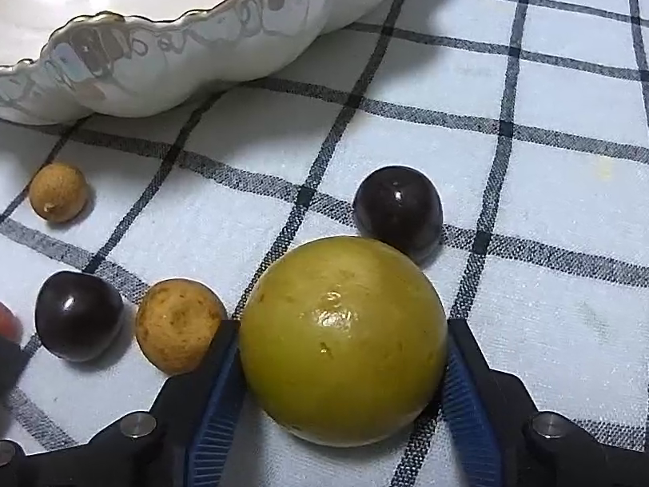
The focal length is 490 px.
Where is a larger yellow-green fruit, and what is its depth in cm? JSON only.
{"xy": [342, 332], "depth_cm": 9.0}
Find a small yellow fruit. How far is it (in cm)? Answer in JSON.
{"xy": [177, 317], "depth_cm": 11.6}
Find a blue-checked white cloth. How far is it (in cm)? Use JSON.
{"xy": [639, 173], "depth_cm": 15.6}
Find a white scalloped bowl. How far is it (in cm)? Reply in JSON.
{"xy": [0, 43], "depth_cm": 22.4}
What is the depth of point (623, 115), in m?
0.175
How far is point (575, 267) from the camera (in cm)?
13.6
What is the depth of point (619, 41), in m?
0.208
